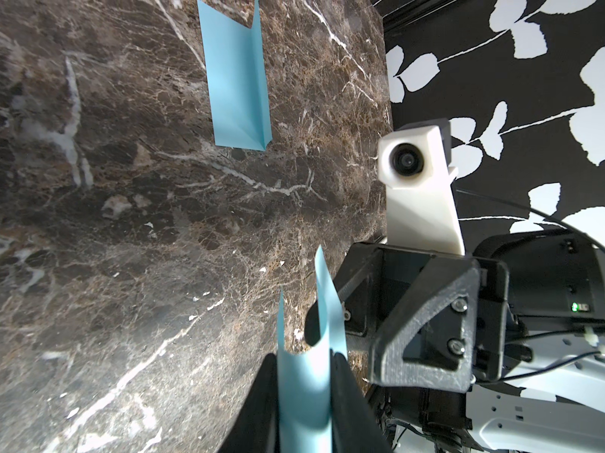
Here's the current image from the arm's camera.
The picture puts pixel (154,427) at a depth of 18 centimetres.
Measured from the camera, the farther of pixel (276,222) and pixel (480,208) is pixel (480,208).
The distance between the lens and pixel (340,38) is 43 centimetres.
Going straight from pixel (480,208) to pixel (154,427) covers 72 centimetres.
